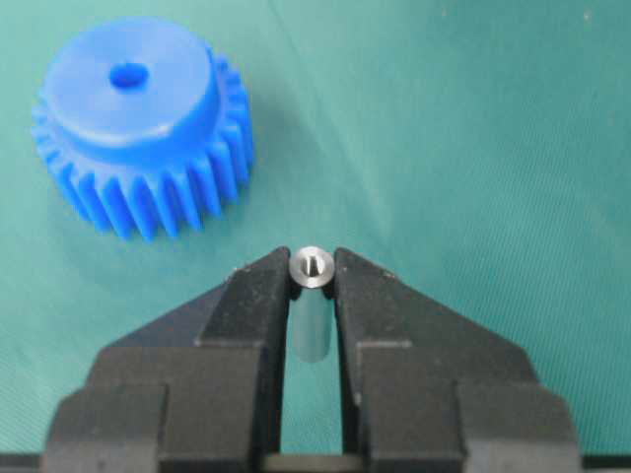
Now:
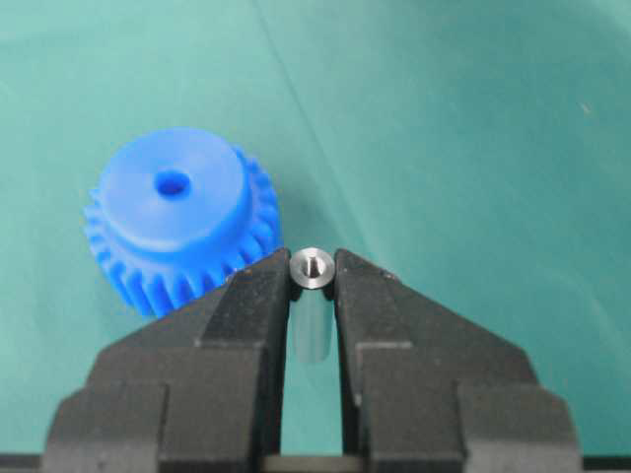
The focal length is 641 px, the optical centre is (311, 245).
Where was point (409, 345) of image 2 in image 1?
on the gripper
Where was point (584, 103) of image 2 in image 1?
[584, 11]
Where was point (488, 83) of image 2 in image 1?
out of view
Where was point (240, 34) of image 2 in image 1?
out of view
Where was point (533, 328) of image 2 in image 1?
[528, 243]
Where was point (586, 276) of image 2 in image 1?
[585, 189]
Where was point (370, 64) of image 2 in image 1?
out of view
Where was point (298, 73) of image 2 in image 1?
out of view
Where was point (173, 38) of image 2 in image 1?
out of view
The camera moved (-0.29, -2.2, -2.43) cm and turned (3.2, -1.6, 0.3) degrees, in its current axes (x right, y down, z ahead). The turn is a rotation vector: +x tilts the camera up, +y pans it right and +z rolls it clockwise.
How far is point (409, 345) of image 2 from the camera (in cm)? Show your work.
Match in image 1: it moves with the camera, so can't triangulate
Depth ≈ 9.7 cm
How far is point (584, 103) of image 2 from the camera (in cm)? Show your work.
Match in image 1: (584, 11)
Lens distortion: small
With the camera's turn undone = (584, 11) rotated by (-3.2, 1.6, -0.3) degrees = (599, 47)
Parallax in y = 47 - 103 = -56 px
Pixels from centre = 47 - 245 = -198 px
Depth = (focal length · move down - pixels from centre · move ahead) / parallax = (641 · (-2.2) - (-198) · (-2.43)) / (-56) = (-1410.2 - 481.14) / (-56) = -1891.34 / (-56) = 33.8 cm
